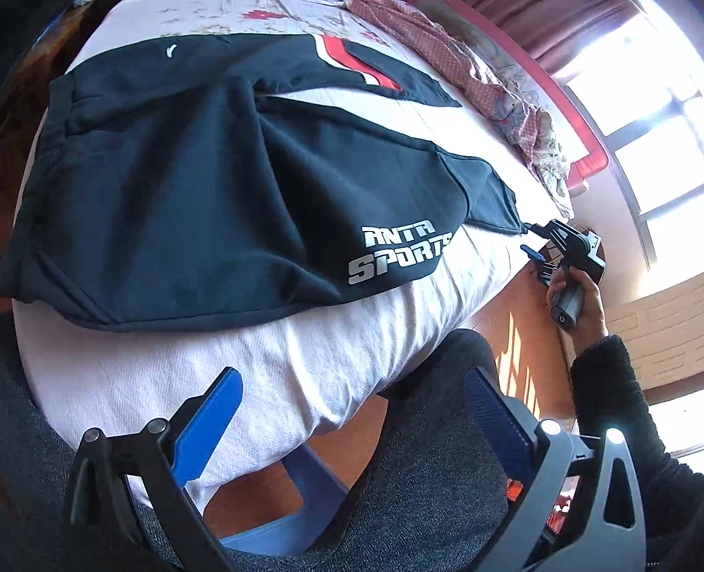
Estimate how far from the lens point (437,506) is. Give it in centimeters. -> roughly 18.1 centimeters
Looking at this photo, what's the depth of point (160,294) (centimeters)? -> roughly 14.0 centimeters
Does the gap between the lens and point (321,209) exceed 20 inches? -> no
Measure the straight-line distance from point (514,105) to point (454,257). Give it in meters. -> roughly 0.743 meters
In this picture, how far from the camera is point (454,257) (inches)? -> roughly 13.2 inches
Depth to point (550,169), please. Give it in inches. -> roughly 29.6 inches
